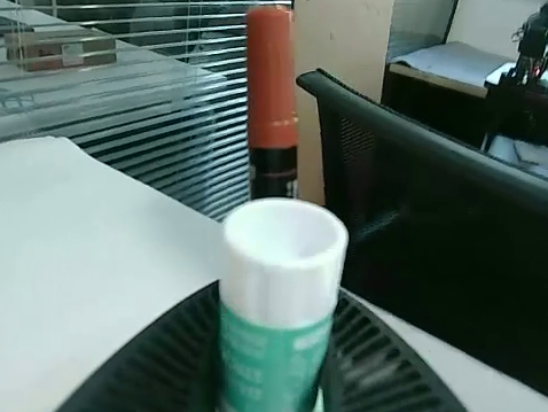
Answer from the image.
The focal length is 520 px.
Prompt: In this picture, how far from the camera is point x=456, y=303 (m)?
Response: 0.55 m

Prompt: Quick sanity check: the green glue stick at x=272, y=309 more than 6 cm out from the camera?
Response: Yep

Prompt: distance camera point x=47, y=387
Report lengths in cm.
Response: 39 cm

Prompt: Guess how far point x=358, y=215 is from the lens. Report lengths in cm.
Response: 59 cm

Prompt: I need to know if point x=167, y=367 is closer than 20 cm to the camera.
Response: Yep

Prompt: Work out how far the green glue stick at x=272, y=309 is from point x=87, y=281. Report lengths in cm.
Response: 43 cm

